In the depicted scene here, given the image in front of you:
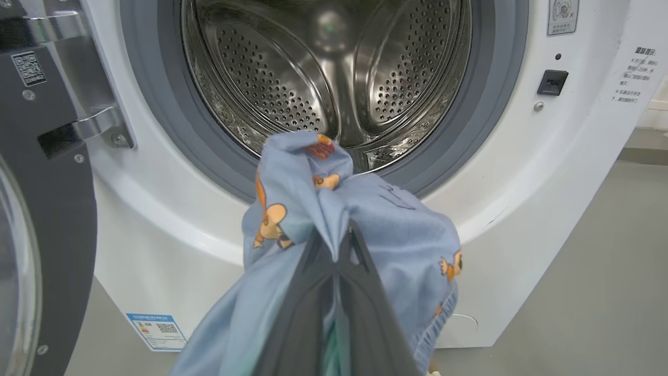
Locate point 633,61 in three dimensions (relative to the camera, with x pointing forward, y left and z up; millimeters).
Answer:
(223, -252, 106)

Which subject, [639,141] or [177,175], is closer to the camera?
[177,175]

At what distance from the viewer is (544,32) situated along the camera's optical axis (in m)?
0.228

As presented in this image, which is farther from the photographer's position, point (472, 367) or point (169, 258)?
point (472, 367)

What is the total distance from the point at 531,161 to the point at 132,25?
0.384 meters

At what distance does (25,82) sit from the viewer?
0.618ft

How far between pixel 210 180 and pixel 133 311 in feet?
0.844

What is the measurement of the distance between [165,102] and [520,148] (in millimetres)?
352

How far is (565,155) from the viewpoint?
278 mm

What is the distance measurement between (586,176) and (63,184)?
1.567 ft

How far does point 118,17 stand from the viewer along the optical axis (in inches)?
8.69

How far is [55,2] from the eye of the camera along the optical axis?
0.208m

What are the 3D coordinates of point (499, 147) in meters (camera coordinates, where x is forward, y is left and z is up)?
(0.293, -0.170, 0.041)

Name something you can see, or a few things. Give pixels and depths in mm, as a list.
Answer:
- big white washing machine [557,177]: 295 mm

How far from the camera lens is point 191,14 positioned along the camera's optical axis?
0.279 m

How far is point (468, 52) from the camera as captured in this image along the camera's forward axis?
0.874 ft

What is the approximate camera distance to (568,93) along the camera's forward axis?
255 mm

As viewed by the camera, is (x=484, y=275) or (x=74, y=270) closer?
(x=74, y=270)
